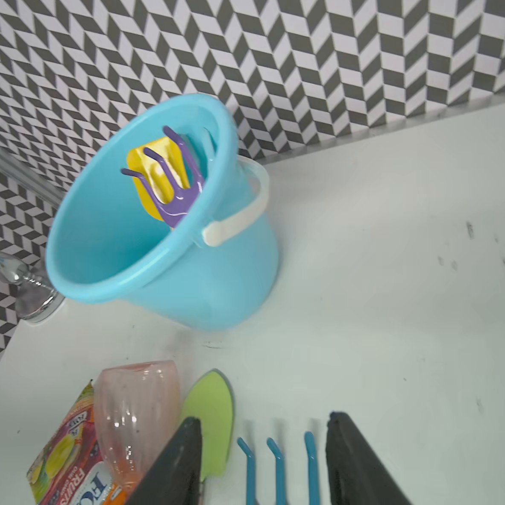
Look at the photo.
side shift to align with the purple fork - Left 7.9 cm
TCP approach offset of the purple fork - 25.9 cm
